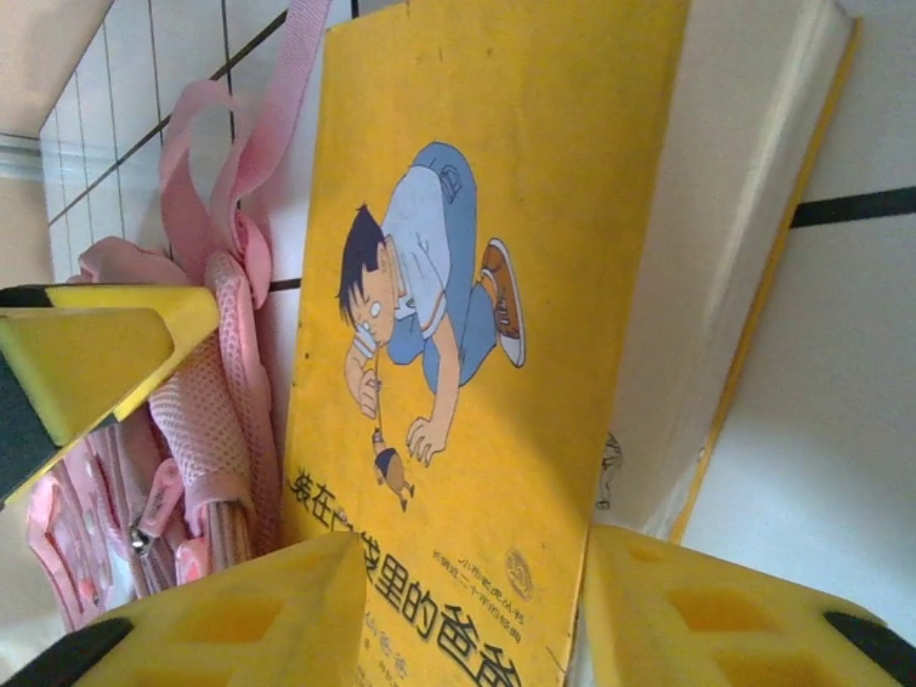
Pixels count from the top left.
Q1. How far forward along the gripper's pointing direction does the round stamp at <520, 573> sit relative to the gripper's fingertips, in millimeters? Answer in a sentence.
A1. Along the gripper's pointing direction, the round stamp at <520, 573> lies ahead of the fingertips by 18 mm.

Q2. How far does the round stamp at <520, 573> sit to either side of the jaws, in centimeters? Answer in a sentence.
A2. Relative to the jaws, the side-to-side position of the round stamp at <520, 573> is 1.1 cm right.

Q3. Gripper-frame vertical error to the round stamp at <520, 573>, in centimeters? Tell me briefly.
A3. The gripper should go 2.3 cm down.

